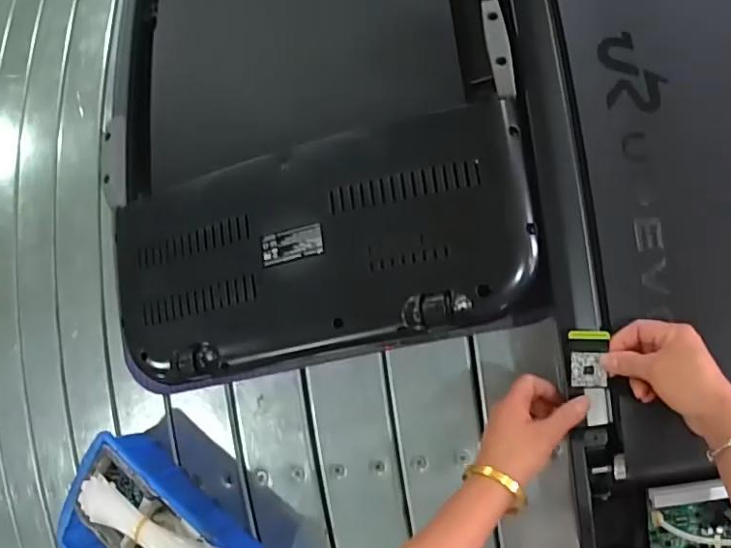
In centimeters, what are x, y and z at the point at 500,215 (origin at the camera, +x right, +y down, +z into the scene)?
(12.6, -5.7, 55.7)

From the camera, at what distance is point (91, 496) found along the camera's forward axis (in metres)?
0.650

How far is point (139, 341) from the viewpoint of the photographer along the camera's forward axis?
65.3cm

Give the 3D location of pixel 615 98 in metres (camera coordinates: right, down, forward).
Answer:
(0.241, -0.189, 0.555)

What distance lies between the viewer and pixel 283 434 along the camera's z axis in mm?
697

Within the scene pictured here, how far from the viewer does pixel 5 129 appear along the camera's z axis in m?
0.938

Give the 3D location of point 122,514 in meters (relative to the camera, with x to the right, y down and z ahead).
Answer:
(-0.307, 0.265, 0.635)

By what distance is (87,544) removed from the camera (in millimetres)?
683

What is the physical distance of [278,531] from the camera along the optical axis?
687mm

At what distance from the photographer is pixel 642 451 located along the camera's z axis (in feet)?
1.635

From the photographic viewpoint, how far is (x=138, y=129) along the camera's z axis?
2.385 ft

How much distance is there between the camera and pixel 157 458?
699 mm
